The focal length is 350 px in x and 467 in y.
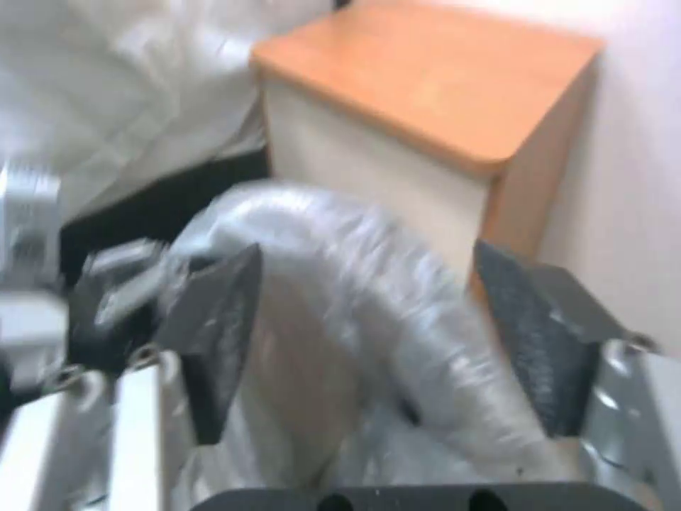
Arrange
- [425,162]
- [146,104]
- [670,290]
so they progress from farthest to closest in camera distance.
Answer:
[670,290] > [146,104] > [425,162]

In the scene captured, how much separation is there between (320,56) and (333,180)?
0.431 ft

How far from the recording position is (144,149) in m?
0.497

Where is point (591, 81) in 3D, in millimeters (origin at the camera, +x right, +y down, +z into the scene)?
(379, -197, 514)

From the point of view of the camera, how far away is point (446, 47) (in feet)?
1.598

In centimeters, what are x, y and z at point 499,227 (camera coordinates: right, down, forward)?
(17.2, -2.2, 37.2)

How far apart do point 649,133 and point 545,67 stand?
0.210 meters

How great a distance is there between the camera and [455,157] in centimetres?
33.1

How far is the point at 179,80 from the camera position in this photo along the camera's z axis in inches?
19.49

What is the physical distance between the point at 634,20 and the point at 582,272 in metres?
0.326

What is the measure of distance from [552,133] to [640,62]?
195mm

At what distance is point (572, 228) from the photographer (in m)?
0.627

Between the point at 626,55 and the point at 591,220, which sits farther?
the point at 591,220

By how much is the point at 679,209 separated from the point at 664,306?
0.457 feet

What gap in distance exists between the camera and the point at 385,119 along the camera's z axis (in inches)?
14.72

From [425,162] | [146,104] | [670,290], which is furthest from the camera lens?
[670,290]

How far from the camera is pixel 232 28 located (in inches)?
21.89

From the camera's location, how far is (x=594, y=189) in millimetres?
576

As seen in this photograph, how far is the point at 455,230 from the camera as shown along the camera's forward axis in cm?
38.8

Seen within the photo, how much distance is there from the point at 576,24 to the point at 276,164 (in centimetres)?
49.2

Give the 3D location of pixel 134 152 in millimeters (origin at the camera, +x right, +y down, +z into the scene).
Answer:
(-293, -108, 483)

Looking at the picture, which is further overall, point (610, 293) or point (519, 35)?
point (610, 293)

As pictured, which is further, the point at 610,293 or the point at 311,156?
the point at 610,293
